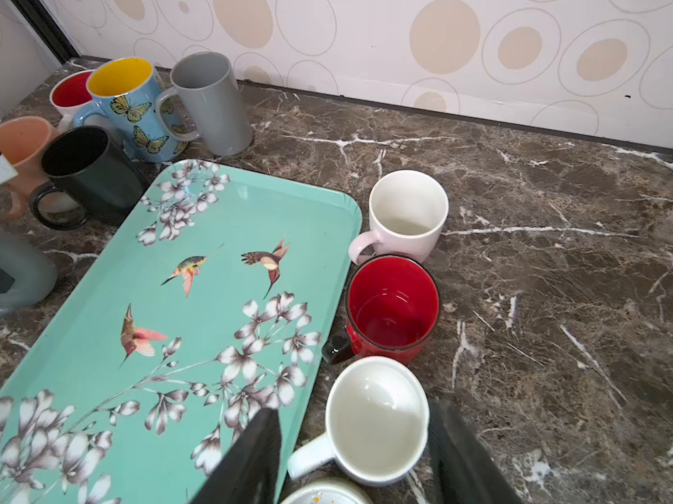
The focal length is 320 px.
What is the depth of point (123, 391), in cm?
33.9
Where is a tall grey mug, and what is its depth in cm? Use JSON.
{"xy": [206, 89], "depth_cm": 41.6}
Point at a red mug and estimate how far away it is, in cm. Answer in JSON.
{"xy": [392, 294], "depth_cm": 35.6}
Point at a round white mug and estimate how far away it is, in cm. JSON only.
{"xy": [372, 438], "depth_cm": 25.2}
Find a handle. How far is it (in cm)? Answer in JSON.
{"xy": [315, 452], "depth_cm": 24.8}
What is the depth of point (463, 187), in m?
0.470
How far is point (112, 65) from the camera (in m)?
0.448
